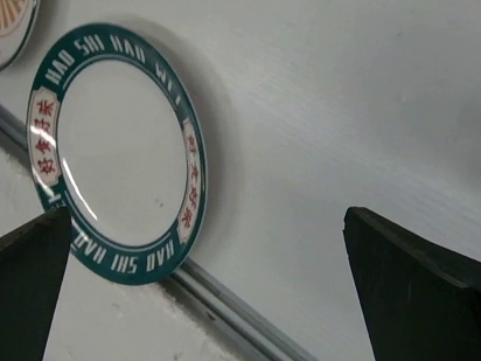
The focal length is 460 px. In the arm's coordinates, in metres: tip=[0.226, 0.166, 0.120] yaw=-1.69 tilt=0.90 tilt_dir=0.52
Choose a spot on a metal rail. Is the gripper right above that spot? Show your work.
Metal rail: at (264, 325)
Going straight down, the gripper lands at: (349, 158)
Gap right in the picture ≈ -0.055 m
Gap up in the picture ≈ -0.119 m
Picture right, in the arm's axes = (cos(yaw), sin(yaw)) = (cos(-1.69), sin(-1.69)) = (-0.119, -0.993)
Picture up, in the arm's axes = (-sin(yaw), cos(yaw)) = (0.993, -0.119)
Move = gap right × picture right + gap up × picture up = -0.055 × (-0.119, -0.993) + (-0.119) × (0.993, -0.119) = (-0.112, 0.069) m
New position = tip + move = (0.226, 0.166) + (-0.112, 0.069) = (0.114, 0.235) m
Distance to move = √((-0.112)² + 0.069²) = 0.132 m
Lined up (within 0.02 m)? 0.132 ≥ 0.02, so no
